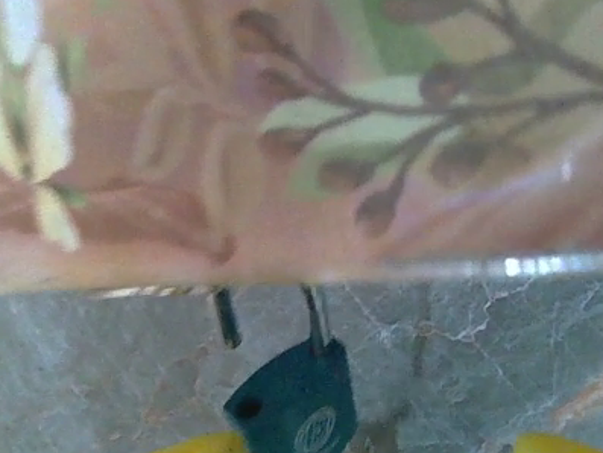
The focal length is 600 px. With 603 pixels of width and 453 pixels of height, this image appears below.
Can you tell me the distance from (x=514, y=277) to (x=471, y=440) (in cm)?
5.2

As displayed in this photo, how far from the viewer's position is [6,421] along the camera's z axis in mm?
399

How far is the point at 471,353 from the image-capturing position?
14.6cm

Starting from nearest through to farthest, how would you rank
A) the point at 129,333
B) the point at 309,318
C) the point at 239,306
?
1. the point at 309,318
2. the point at 239,306
3. the point at 129,333

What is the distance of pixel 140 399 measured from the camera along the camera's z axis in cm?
27.0

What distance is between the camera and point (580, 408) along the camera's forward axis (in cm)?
13.1

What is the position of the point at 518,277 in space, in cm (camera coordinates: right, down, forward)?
(5.0, 1.2, 13.1)

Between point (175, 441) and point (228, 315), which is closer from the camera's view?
point (228, 315)

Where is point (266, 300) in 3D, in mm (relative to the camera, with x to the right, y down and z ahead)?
(-11, 24, 192)

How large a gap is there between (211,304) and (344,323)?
0.193ft

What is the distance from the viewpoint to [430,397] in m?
0.16

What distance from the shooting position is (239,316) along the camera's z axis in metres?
0.20

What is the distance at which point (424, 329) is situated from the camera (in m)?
0.15

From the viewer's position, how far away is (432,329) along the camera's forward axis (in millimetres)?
152

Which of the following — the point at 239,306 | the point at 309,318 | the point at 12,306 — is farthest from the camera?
the point at 12,306

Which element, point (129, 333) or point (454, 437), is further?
point (129, 333)

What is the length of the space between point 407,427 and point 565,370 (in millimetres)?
56

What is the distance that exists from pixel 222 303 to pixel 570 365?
11.8cm

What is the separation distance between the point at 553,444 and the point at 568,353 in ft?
0.18

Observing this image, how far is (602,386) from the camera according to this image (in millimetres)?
126

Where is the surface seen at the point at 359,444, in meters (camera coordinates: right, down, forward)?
(0.018, 0.069, 0.186)

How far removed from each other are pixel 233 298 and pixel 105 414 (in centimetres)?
13.8
